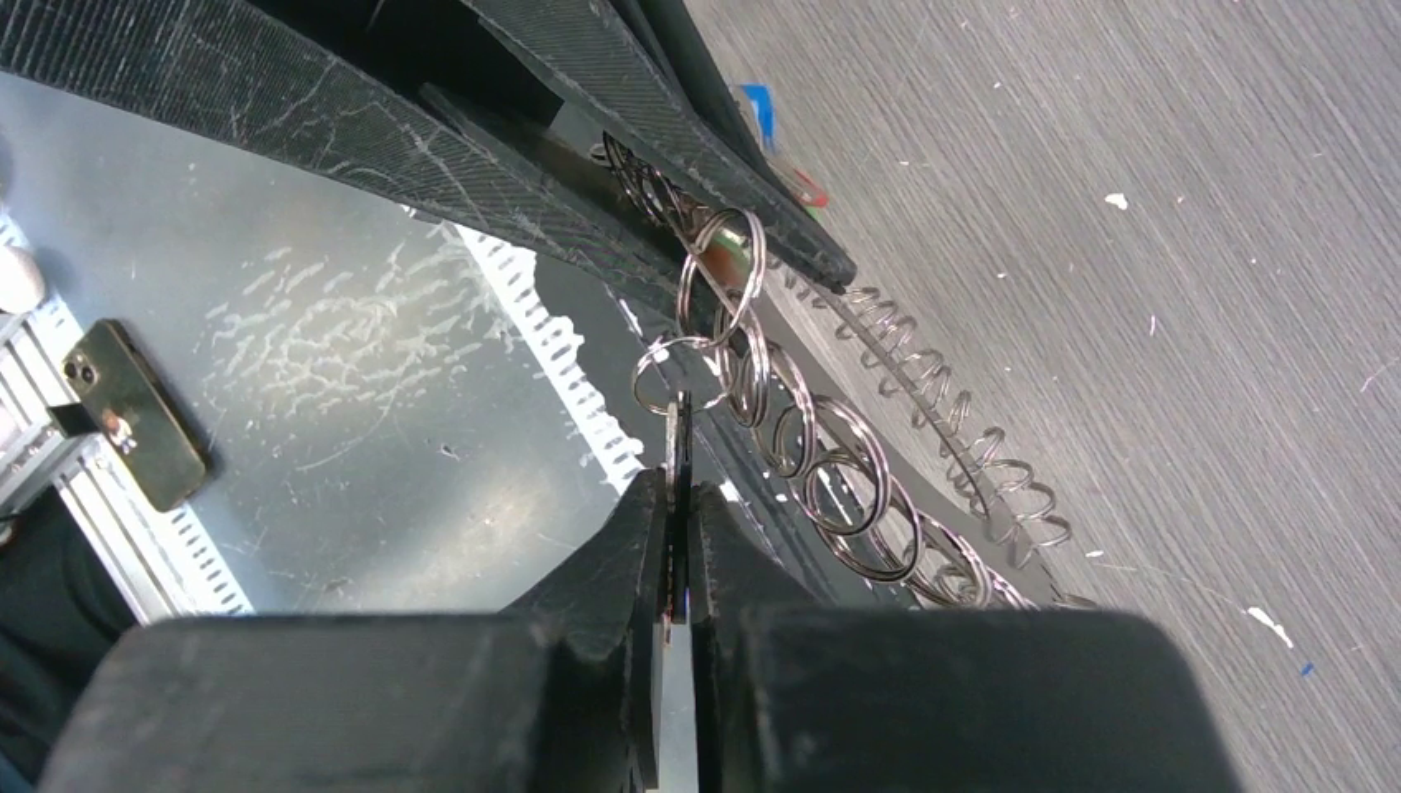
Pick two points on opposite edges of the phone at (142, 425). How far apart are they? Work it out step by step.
True size ~ 14.8 cm
Opposite edges: (84, 338), (189, 495)
Apparent size = sqrt((189 - 84)**2 + (495 - 338)**2) = 189 px
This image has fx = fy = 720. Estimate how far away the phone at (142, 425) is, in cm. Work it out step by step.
Distance = focal length * true size / apparent size = 720 * 14.8 / 189 = 56.4 cm
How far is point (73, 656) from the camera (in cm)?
69.9
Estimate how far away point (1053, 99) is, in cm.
35.1
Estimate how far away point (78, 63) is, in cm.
8.6
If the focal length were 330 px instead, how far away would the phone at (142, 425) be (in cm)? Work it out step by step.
Distance = focal length * true size / apparent size = 330 * 14.8 / 189 = 25.8 cm
